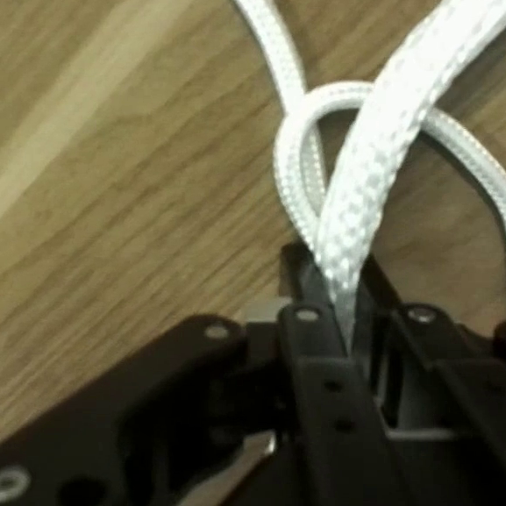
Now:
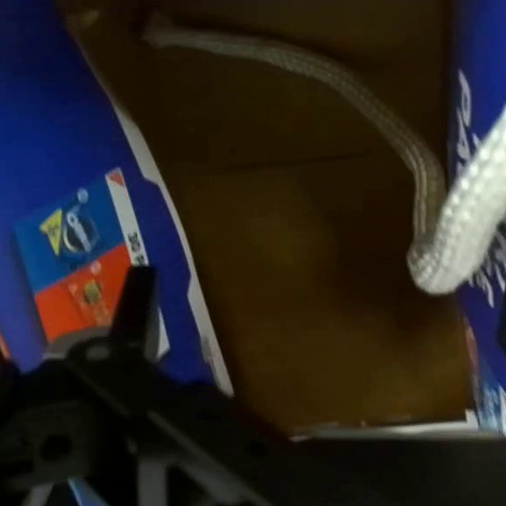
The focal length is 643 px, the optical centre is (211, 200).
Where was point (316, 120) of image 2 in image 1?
out of view
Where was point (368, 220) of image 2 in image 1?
out of view
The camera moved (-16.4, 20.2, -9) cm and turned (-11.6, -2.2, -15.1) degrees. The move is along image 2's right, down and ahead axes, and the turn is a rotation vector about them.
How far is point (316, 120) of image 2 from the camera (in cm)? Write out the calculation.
Same point in image 1: out of view, so can't triangulate
Depth ≈ 40.0 cm
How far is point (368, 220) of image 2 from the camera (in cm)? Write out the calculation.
Same point in image 1: out of view, so can't triangulate
Depth ≈ 42.9 cm
